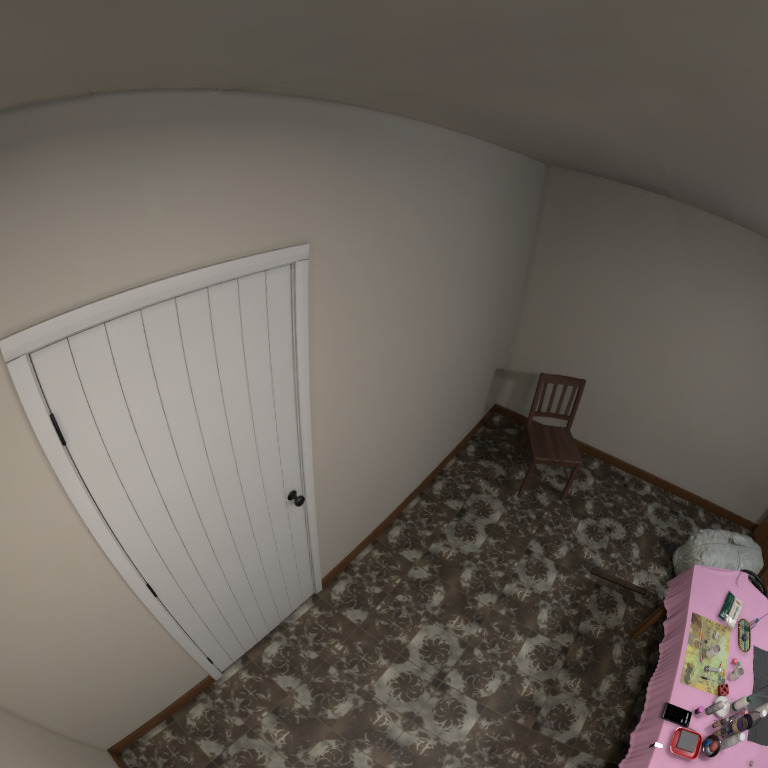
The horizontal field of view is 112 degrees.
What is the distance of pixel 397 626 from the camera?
205.0 cm

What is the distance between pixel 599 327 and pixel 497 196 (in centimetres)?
160.1

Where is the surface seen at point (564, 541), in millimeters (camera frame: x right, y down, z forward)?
(1383, 1207, 2631)

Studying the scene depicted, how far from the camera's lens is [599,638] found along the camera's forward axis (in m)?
1.917

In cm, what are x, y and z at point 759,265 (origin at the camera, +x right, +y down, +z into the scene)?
(287.4, -90.7, 193.0)

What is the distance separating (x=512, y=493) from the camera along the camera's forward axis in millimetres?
3058

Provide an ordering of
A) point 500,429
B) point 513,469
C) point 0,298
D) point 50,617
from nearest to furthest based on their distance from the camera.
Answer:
point 0,298, point 50,617, point 513,469, point 500,429

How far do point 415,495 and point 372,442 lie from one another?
3.641 feet

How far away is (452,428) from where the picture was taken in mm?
3082

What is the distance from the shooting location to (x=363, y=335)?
1.600 m

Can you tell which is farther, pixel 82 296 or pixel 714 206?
pixel 714 206

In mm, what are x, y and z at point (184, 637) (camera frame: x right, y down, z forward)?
(-858, 1090, 1293)

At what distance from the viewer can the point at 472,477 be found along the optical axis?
320.0 centimetres

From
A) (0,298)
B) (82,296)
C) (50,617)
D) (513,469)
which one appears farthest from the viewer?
(513,469)

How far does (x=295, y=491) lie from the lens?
161.6cm

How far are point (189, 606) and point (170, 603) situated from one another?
11.8 cm

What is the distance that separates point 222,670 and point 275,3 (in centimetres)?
254.9

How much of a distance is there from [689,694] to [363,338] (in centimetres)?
220.2

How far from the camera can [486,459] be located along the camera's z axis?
133.95 inches

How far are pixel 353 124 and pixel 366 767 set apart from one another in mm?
2760

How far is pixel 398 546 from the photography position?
2.570 m

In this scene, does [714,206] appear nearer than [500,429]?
Yes

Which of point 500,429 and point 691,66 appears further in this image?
point 500,429
